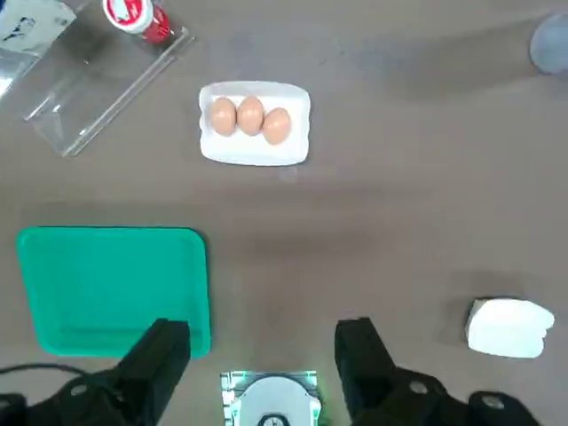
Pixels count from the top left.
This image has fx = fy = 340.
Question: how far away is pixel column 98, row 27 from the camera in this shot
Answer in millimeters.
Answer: Estimated at 521 millimeters.

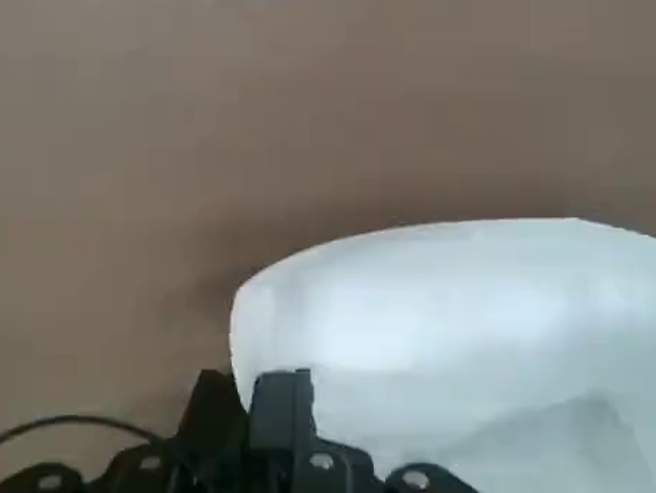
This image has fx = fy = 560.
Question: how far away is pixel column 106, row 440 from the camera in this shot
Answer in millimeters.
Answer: Estimated at 191 millimeters.

